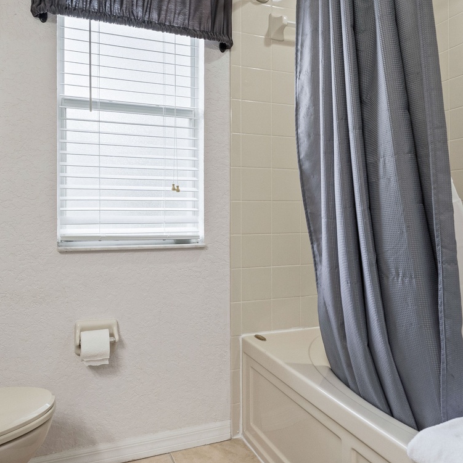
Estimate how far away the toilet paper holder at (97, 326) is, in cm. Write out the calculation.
Edges: (73, 337), (120, 337)
Real span ≈ 18.7 cm
Span in pixels = 120 - 73 = 47 px
Focal length ≈ 430 px
Depth = focal length * real span / span in pixels = 430 * 18.7 / 47 = 171.1 cm
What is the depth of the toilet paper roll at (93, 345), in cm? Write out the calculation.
Edges: (95, 330), (95, 365)
Real span ≈ 13.8 cm
Span in pixels = 365 - 330 = 35 px
Depth = focal length * real span / span in pixels = 430 * 13.8 / 35 = 169.5 cm
